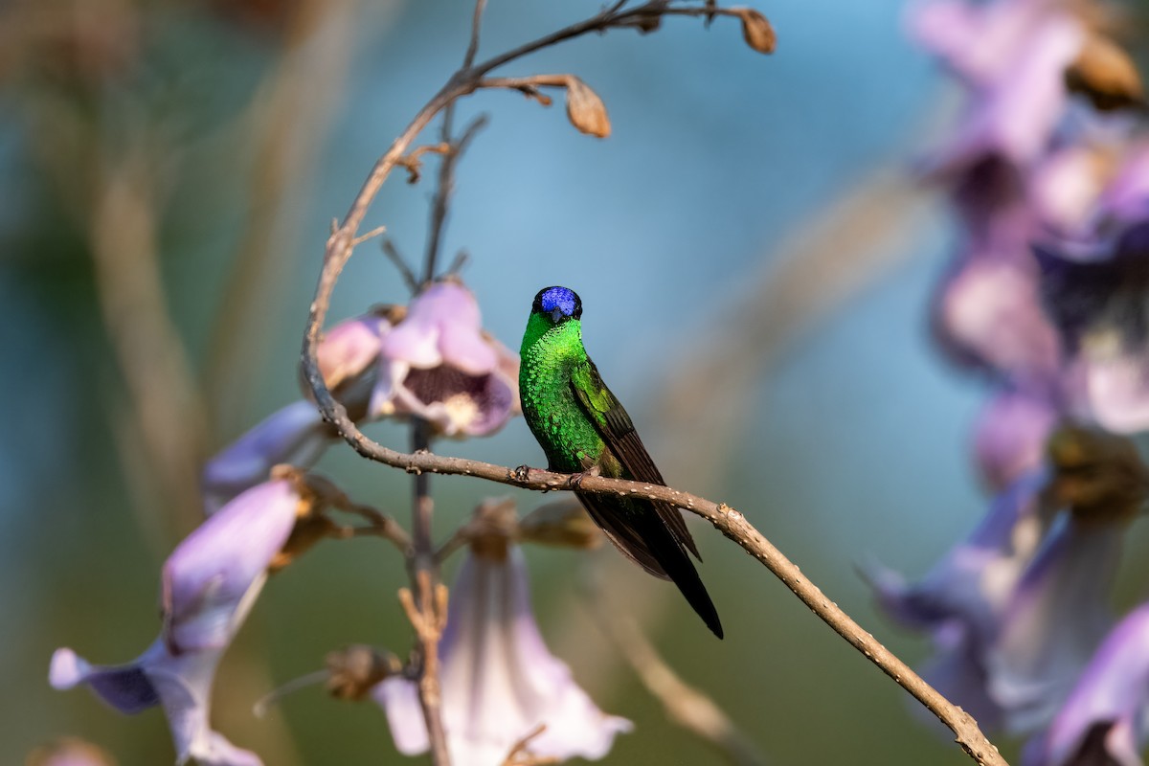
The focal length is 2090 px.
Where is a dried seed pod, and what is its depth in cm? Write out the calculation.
Position in the image: (358, 671)
Endpoints: (327, 680), (397, 658)
Size in pixels = sqrt((397 - 327)^2 + (680 - 658)^2) = 73 px
True size: about 1.8 cm
Depth = focal length * true size / size in pixels = 2090 * 1.8 / 73 = 51.5 cm
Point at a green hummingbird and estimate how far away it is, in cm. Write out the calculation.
Position in the image: (601, 445)
Endpoints: (532, 308), (718, 635)
Size in pixels = sqrt((718 - 532)^2 + (635 - 308)^2) = 376 px
True size: about 8.3 cm
Depth = focal length * true size / size in pixels = 2090 * 8.3 / 376 = 46.1 cm
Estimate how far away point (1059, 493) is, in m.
0.590
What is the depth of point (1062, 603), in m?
0.584
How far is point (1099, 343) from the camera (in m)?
0.597
